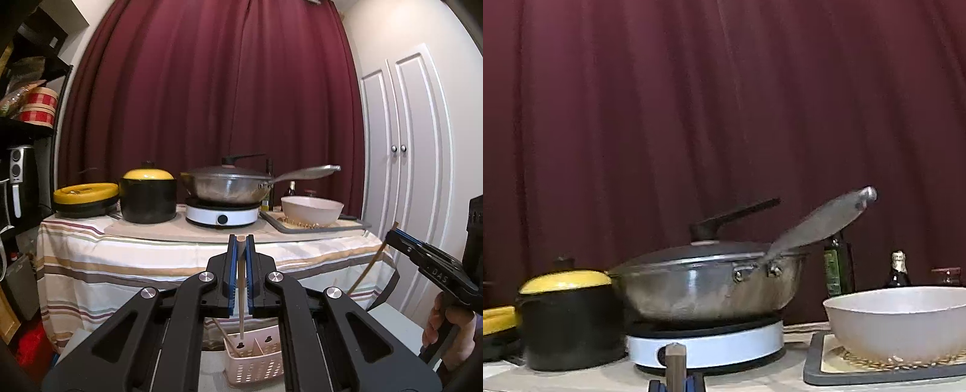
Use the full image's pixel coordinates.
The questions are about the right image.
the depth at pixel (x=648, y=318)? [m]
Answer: 0.556 m, roughly.
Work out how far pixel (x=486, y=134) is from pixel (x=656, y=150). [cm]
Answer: 56.8 cm or so.
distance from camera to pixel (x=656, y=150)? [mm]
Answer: The camera is 990 mm from pixel (x=656, y=150).
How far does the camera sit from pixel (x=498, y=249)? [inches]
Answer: 41.2 in.
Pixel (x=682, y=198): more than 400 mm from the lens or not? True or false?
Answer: true
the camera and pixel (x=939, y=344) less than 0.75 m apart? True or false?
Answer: true
